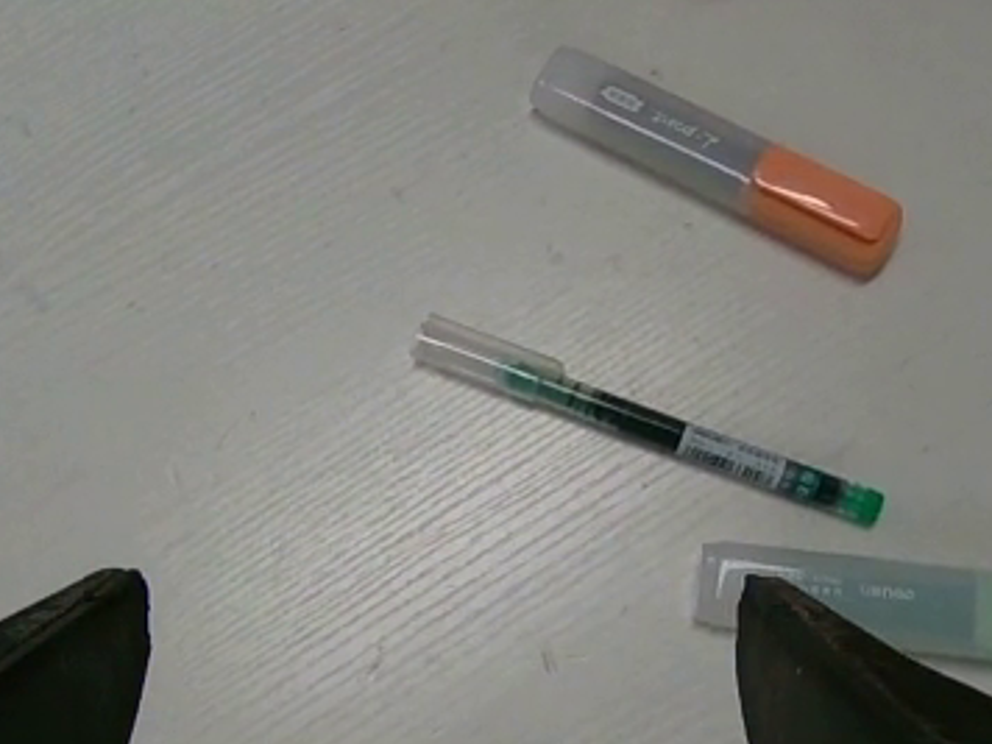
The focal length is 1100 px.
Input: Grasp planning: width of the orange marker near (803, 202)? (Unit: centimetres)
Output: 2.3 centimeters
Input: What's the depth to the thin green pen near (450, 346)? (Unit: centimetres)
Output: 33.0 centimeters
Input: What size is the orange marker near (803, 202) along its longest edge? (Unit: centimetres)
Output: 11.8 centimeters
